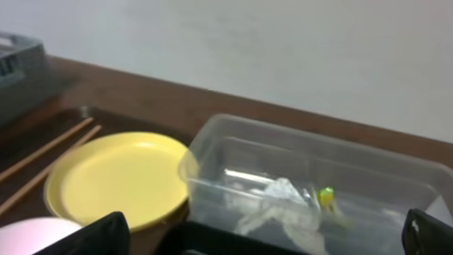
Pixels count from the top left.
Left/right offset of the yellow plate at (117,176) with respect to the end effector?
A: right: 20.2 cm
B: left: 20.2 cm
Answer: B: left: 20.2 cm
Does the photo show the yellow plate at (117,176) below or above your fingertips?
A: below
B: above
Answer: B: above
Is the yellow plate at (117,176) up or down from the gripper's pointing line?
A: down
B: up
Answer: A: down
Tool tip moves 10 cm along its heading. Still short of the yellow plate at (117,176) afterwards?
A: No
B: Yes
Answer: B: Yes
